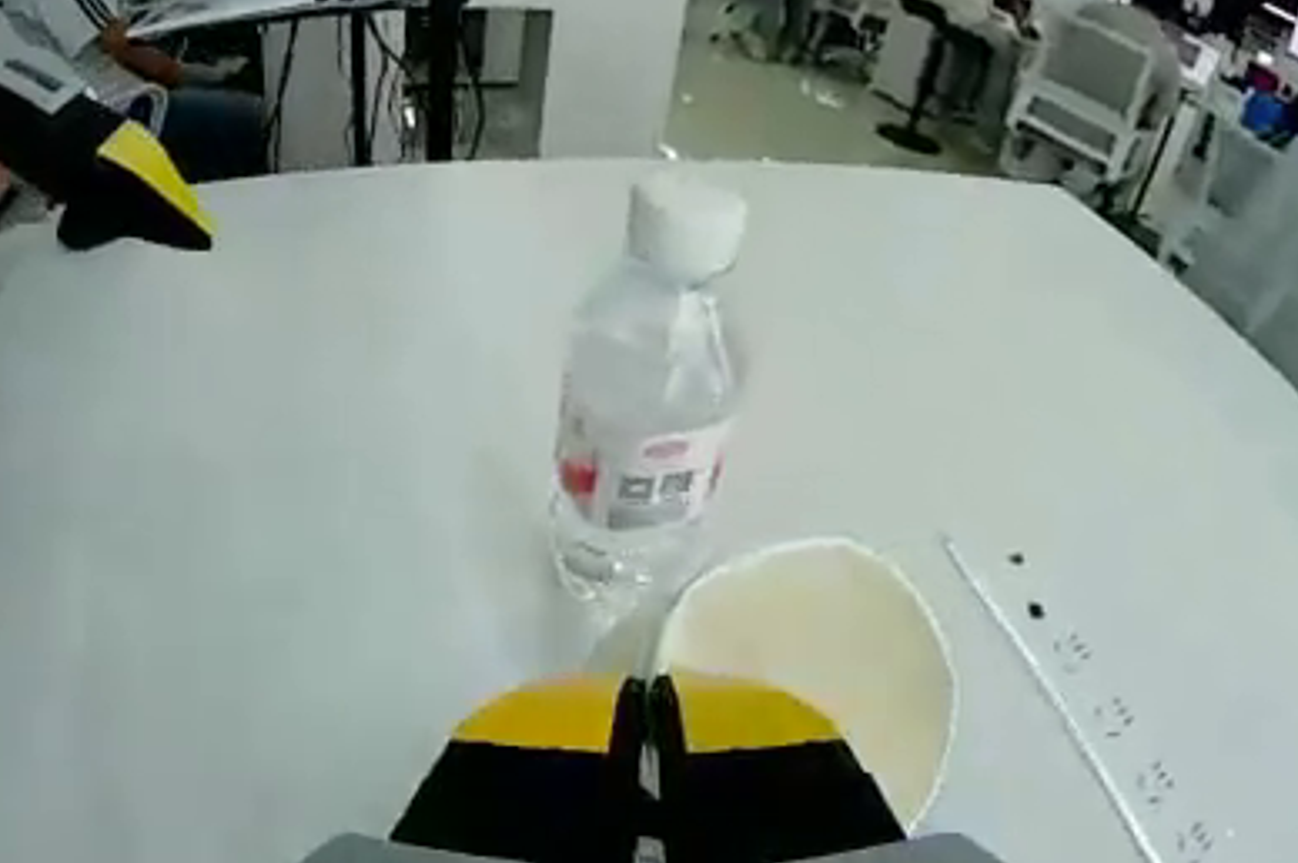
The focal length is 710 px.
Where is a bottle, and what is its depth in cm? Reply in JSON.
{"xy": [643, 406], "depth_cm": 21.8}
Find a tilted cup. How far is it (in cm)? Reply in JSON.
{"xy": [824, 663], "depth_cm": 13.8}
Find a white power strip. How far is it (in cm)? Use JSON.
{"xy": [1108, 764], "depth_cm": 24.2}
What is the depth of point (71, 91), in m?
0.16
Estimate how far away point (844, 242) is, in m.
0.60
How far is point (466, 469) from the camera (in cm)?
34.3
